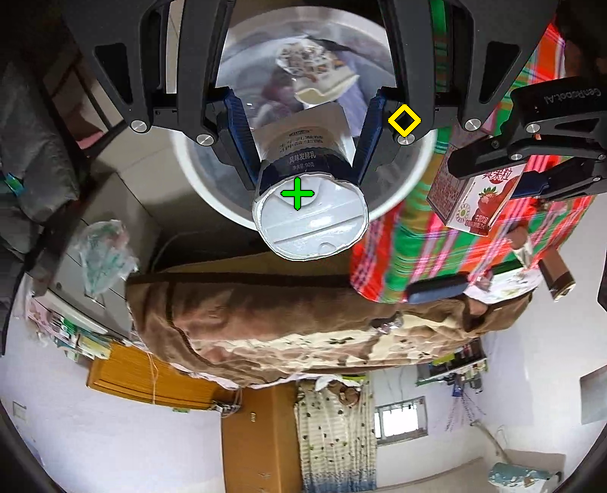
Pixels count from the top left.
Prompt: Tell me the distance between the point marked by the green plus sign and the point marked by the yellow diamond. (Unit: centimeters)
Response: About 4.7 centimeters.

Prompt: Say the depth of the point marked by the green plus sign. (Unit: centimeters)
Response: About 8.5 centimeters.

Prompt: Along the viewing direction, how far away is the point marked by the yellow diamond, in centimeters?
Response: About 6.8 centimeters.

